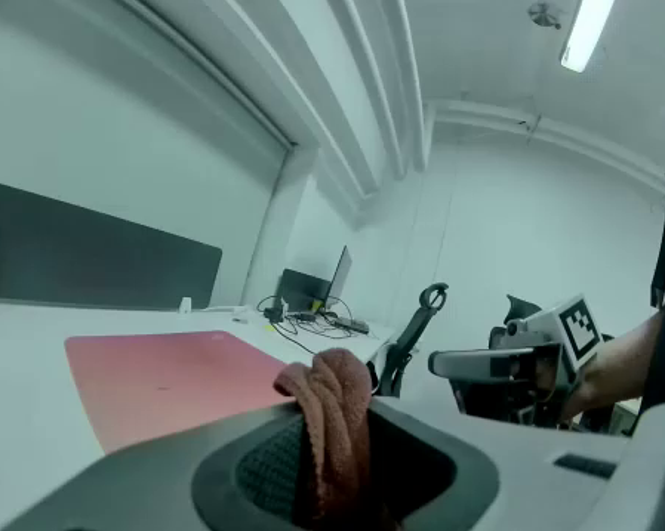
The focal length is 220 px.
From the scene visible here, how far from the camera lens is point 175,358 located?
15.23 inches

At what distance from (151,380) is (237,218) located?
1.004 meters

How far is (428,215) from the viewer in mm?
2059

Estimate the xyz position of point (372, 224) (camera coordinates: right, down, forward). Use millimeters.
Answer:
(402, -426, 2241)

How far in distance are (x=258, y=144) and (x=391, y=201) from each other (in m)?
1.459

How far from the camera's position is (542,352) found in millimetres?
156

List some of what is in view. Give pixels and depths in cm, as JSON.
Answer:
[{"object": "bunched reddish-brown cloth", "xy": [333, 414], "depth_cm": 8.6}]

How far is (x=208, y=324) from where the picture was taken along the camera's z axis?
0.664 m

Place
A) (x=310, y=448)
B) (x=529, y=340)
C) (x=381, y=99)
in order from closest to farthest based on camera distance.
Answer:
(x=310, y=448)
(x=529, y=340)
(x=381, y=99)

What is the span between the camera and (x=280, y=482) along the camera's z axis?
6.6 centimetres

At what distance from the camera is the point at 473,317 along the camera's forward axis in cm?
172.5

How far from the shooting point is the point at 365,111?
60.03 inches

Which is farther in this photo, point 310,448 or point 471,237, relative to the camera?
point 471,237

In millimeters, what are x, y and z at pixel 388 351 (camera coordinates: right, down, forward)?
(305, 463, 1125)

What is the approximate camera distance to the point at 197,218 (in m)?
0.947

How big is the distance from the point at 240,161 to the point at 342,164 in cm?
86.9

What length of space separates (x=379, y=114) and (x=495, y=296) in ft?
5.623

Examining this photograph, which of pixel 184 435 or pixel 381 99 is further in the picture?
pixel 381 99
